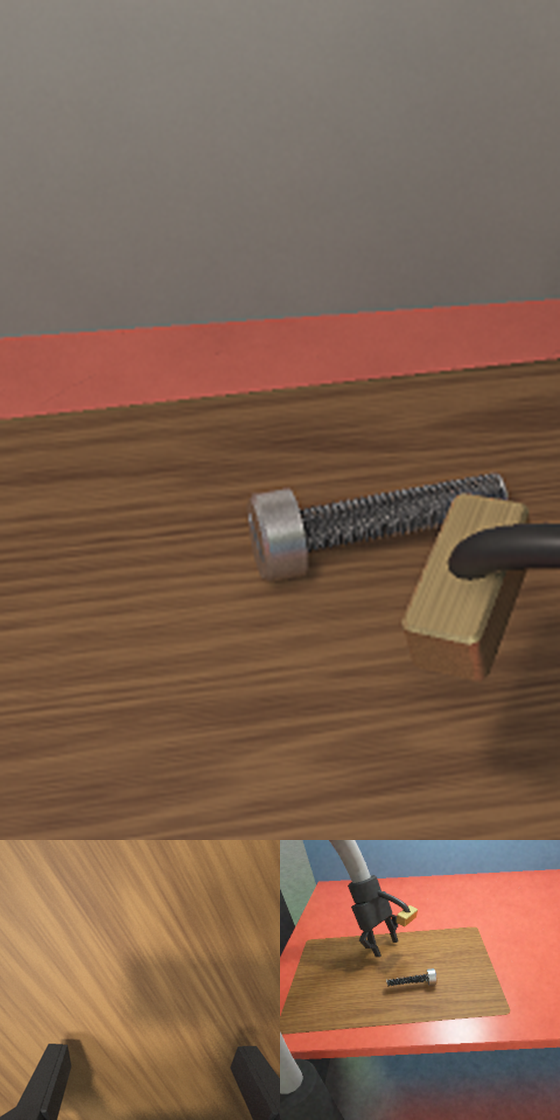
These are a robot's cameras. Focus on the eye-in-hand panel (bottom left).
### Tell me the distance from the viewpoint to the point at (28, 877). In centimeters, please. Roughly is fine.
Estimated at 9 cm.

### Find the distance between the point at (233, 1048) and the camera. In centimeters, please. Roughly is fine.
The point at (233, 1048) sits about 12 cm away.

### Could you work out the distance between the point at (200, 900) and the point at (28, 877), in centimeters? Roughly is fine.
It comes to 7 cm.

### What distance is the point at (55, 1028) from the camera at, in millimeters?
Roughly 103 mm from the viewpoint.

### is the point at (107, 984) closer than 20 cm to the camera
Yep.

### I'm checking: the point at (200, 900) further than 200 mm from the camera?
Nope.

